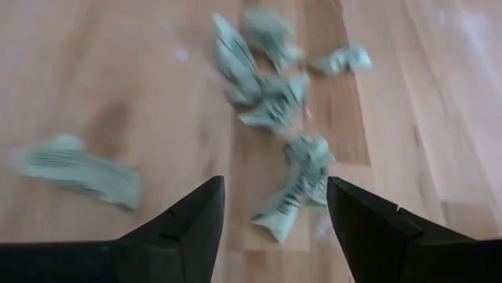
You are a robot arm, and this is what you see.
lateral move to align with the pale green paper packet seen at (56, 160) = 10.5 cm to the left
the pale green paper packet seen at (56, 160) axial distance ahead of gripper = 1.4 cm
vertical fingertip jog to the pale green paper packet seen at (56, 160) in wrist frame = 0.5 cm up
